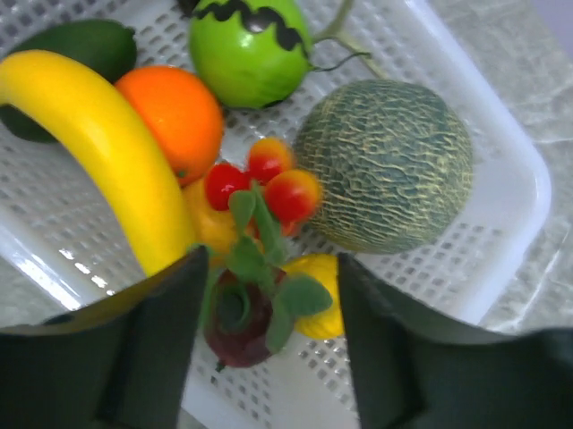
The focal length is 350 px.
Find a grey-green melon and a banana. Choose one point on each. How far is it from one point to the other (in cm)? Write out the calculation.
Grey-green melon: pixel (385, 165), depth ~ 18.5 cm
Banana: pixel (98, 153), depth ~ 16.6 cm
Difference across the image ~ 14.2 cm
Depth difference = 18.5 - 16.6 = 1.9 cm
Distance = sqrt(difference across the image**2 + depth difference**2) = sqrt(14.2**2 + 1.9**2) = 14.3 cm
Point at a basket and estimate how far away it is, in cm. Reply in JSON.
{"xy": [528, 179], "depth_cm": 23.8}
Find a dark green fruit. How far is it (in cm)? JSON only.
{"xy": [81, 50], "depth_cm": 20.8}
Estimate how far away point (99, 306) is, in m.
0.086
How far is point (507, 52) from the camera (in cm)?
36.7
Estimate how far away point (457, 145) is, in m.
0.193
